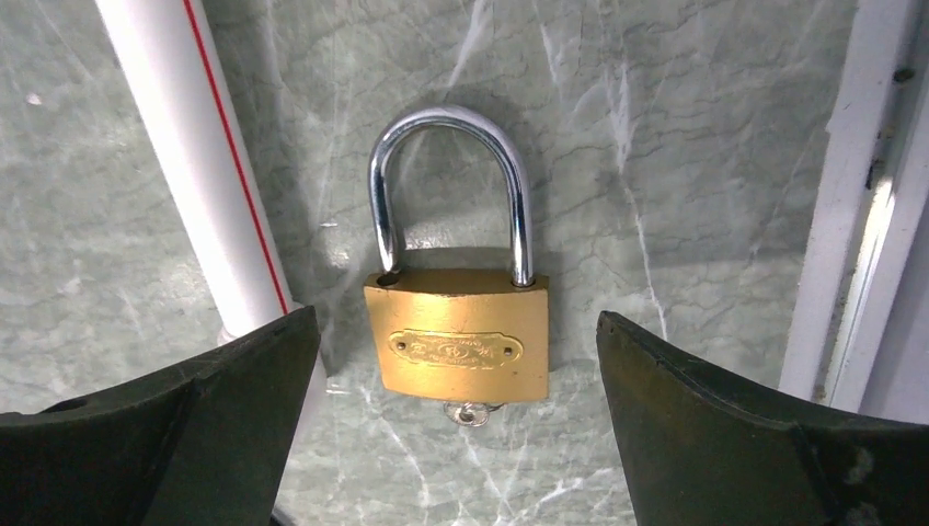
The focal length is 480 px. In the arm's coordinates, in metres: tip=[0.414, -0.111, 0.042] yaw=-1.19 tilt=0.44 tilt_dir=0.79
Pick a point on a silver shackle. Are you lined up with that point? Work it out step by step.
Silver shackle: at (446, 115)
Going straight down, the gripper lands at: (464, 295)
Error right in the picture ≈ -0.007 m
Error up in the picture ≈ 0.058 m
Picture right, in the arm's axes = (cos(yaw), sin(yaw)) = (cos(-1.19), sin(-1.19)) = (0.372, -0.928)
Picture up, in the arm's axes = (-sin(yaw), cos(yaw)) = (0.928, 0.372)
Move = error right * picture right + error up * picture up = -0.007 * (0.372, -0.928) + 0.058 * (0.928, 0.372) = (0.051, 0.028) m
New position = tip + move = (0.414, -0.111) + (0.051, 0.028) = (0.465, -0.083) m
Distance to move = sqrt(0.051^2 + 0.028^2) = 0.058 m
Lined up (within 0.02 m)? 0.058 >= 0.02, so no
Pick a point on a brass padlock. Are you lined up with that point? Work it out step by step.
Brass padlock: at (459, 318)
Going straight down, the gripper lands at: (464, 295)
Error right in the picture ≈ -0.001 m
Error up in the picture ≈ -0.009 m
Picture right, in the arm's axes = (cos(yaw), sin(yaw)) = (cos(-1.19), sin(-1.19)) = (0.372, -0.928)
Picture up, in the arm's axes = (-sin(yaw), cos(yaw)) = (0.928, 0.372)
Move = error right * picture right + error up * picture up = -0.001 * (0.372, -0.928) + (-0.009) * (0.928, 0.372) = (-0.009, -0.002) m
New position = tip + move = (0.414, -0.111) + (-0.009, -0.002) = (0.405, -0.113) m
Distance to move = sqrt((-0.009)^2 + (-0.002)^2) = 0.009 m
Lined up (within 0.02 m)? 0.009 < 0.02, so yes
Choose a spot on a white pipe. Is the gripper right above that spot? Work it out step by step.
White pipe: at (159, 30)
Going straight down, the gripper lands at: (464, 295)
Error right in the picture ≈ -0.079 m
Error up in the picture ≈ 0.082 m
Picture right, in the arm's axes = (cos(yaw), sin(yaw)) = (cos(-1.19), sin(-1.19)) = (0.372, -0.928)
Picture up, in the arm's axes = (-sin(yaw), cos(yaw)) = (0.928, 0.372)
Move = error right * picture right + error up * picture up = -0.079 * (0.372, -0.928) + 0.082 * (0.928, 0.372) = (0.047, 0.104) m
New position = tip + move = (0.414, -0.111) + (0.047, 0.104) = (0.461, -0.007) m
Distance to move = sqrt(0.047^2 + 0.104^2) = 0.114 m
Lined up (within 0.02 m)? 0.114 >= 0.02, so no
